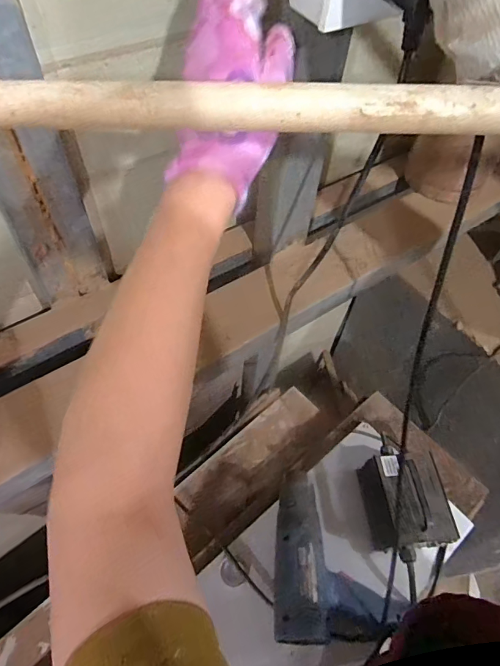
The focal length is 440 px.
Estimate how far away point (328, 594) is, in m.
0.591
